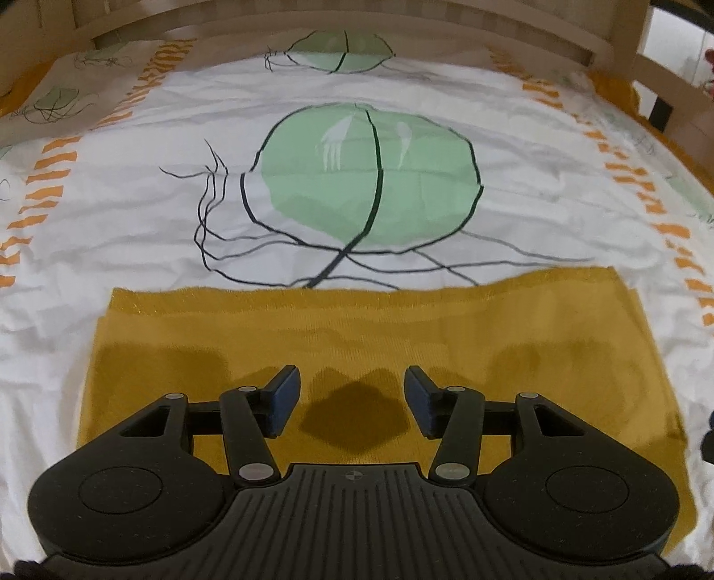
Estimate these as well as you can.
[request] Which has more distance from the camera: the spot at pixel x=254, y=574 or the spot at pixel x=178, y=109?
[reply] The spot at pixel x=178, y=109
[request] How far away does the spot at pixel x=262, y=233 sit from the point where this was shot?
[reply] About 26.8 centimeters
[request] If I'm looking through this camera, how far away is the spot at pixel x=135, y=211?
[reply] About 27.8 centimeters
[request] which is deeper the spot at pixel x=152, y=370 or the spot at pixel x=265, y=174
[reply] The spot at pixel x=265, y=174
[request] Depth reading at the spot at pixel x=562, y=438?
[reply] About 6.5 centimeters
